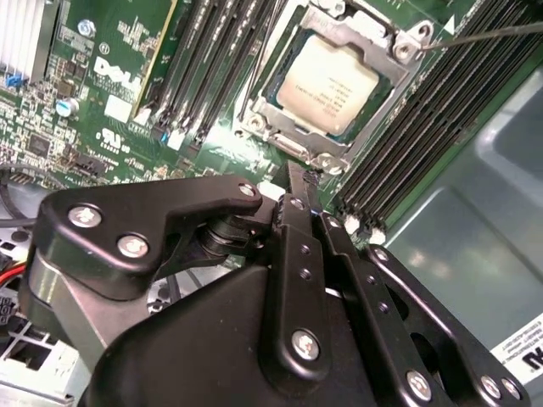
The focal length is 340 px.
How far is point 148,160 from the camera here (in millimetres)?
205

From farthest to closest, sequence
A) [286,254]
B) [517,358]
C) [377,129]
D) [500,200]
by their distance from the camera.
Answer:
1. [377,129]
2. [500,200]
3. [517,358]
4. [286,254]

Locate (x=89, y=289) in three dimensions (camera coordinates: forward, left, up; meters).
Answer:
(0.066, 0.036, -0.017)

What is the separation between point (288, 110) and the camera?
0.594 ft

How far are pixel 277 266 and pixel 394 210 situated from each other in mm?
155

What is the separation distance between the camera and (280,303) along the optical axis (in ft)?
0.23

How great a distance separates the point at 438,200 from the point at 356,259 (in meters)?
0.12

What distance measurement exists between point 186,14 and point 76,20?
0.196ft

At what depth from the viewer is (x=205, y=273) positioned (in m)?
0.26

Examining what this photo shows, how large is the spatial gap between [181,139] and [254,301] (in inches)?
4.94

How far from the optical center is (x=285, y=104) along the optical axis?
178 millimetres

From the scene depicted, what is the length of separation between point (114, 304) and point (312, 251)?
5.2 cm

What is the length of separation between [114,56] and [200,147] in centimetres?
6.5

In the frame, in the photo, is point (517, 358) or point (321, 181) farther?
point (321, 181)

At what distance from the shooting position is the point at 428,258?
188mm

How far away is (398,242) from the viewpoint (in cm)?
21.7

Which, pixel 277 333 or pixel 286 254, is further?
pixel 286 254

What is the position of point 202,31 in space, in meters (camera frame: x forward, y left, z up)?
(0.166, 0.034, 0.085)

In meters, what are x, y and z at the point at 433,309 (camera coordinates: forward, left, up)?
(0.102, -0.050, -0.033)

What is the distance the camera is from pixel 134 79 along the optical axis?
0.594 feet

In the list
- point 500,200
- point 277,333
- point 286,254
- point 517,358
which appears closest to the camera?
point 277,333

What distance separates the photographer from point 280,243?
0.304 ft

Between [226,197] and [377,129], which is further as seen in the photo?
[377,129]
